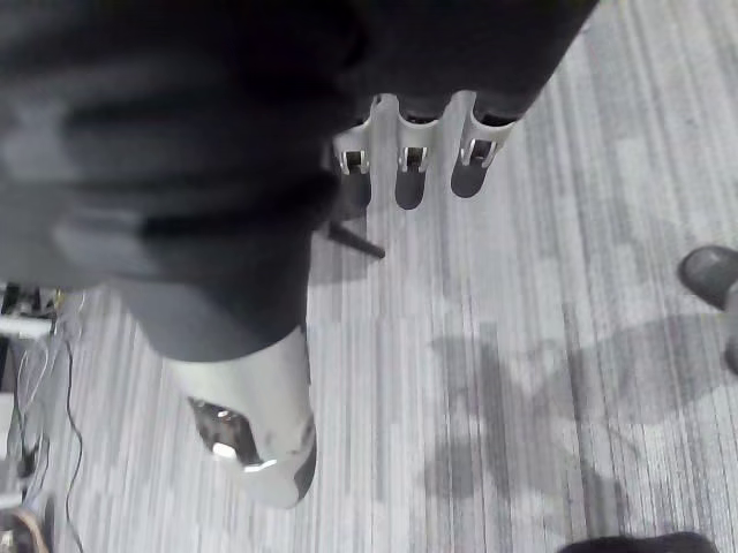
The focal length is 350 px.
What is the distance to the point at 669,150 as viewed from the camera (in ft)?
1.916

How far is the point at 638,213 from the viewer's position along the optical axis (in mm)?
585

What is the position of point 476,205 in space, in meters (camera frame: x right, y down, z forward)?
(0.250, -0.176, 0.732)

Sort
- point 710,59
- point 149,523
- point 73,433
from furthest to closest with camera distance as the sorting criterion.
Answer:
point 73,433, point 149,523, point 710,59

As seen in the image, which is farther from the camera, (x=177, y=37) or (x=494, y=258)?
(x=494, y=258)

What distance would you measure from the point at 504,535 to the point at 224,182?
2.303 feet

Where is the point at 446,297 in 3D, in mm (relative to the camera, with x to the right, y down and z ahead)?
(181, 18, 711)

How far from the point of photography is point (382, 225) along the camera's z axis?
84.3cm

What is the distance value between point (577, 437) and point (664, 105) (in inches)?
23.44

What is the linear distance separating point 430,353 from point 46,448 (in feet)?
4.964

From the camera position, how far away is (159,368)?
109.9cm

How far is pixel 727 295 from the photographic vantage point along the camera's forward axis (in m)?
0.503

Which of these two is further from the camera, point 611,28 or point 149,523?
point 149,523

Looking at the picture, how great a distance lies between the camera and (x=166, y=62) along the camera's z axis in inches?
1.42

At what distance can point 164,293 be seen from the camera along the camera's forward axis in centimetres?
4.9

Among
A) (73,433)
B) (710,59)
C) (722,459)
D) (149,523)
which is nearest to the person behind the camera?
(722,459)

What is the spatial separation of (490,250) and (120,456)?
4.023ft

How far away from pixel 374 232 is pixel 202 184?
2.681 ft

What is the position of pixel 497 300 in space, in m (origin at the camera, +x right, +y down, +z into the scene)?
(0.265, 0.021, 0.661)

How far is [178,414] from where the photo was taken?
3.255 feet

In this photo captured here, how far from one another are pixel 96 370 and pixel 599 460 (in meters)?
1.535

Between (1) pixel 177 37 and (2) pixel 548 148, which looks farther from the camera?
(2) pixel 548 148

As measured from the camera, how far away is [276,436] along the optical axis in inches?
2.66
